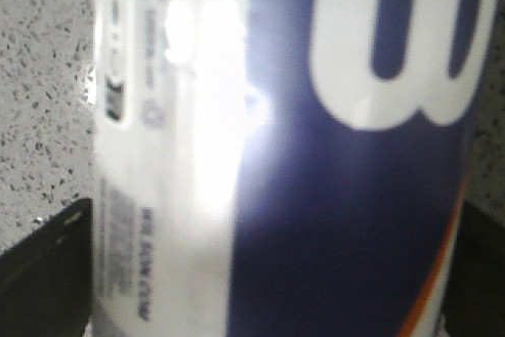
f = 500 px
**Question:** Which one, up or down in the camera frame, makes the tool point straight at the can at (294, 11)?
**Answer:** Should be up.

